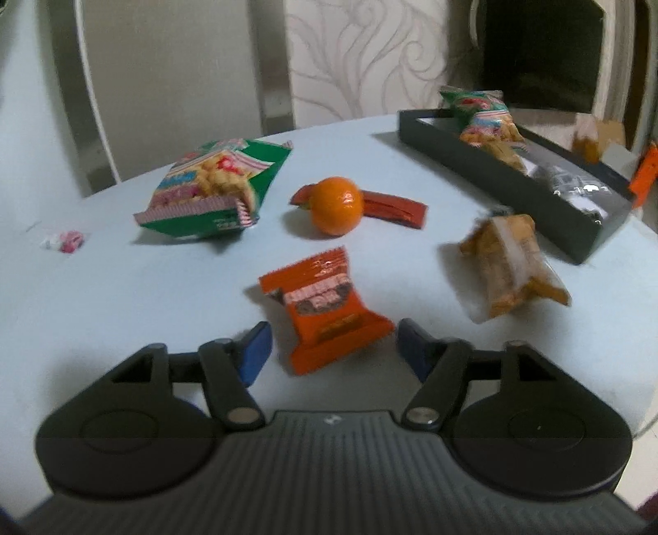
The z-distance from the camera to the point at (x=333, y=121) is 23.4 inches.
The point at (x=234, y=315) appears at a camera distance of 7.0 inches.
The point at (x=333, y=121) and the point at (x=542, y=212) sit about 18.9 inches from each other.
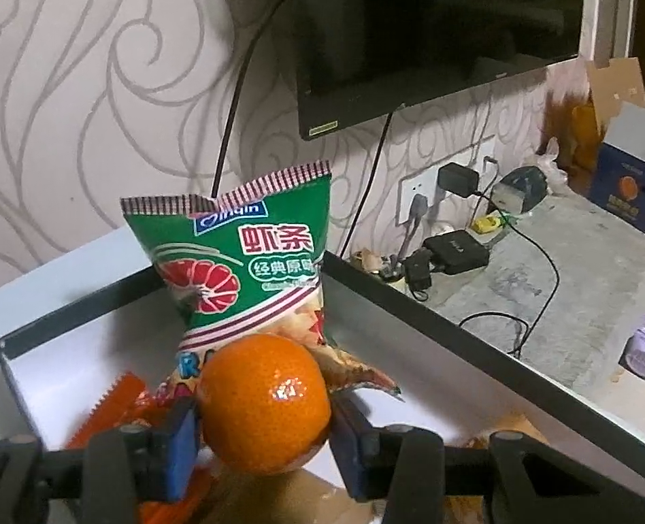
The z-distance from the camera to the point at (x=118, y=64) is 16.6 inches.
The point at (x=44, y=243) appears at a camera distance of 17.3 inches.
The point at (x=44, y=243) and the point at (x=558, y=20) sit about 40.3 inches from each other.
